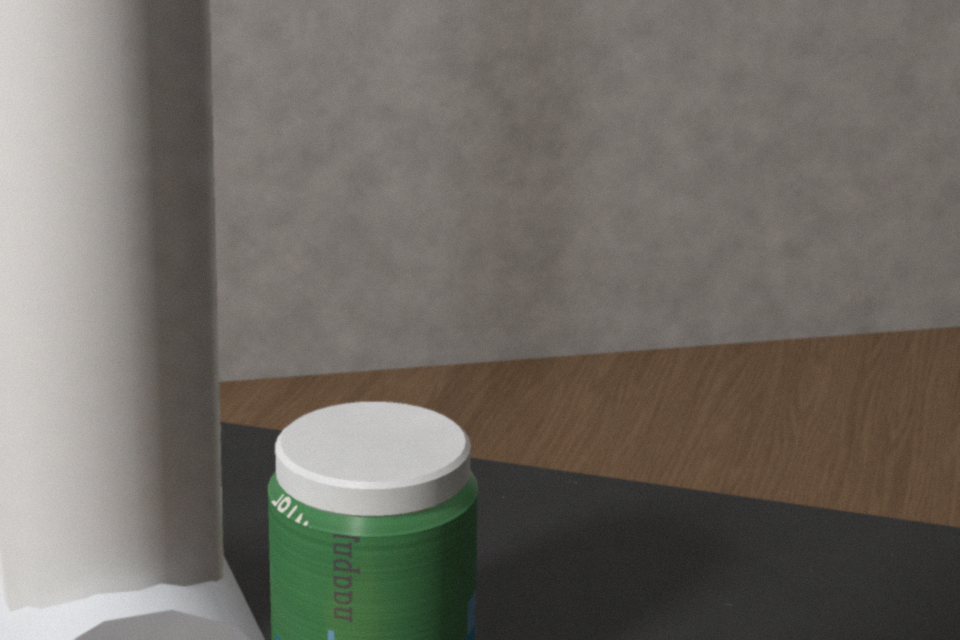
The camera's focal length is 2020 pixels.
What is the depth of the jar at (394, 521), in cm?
77.7
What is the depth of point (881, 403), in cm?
330.6
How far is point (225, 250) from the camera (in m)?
3.254
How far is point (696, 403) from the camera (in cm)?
329.2
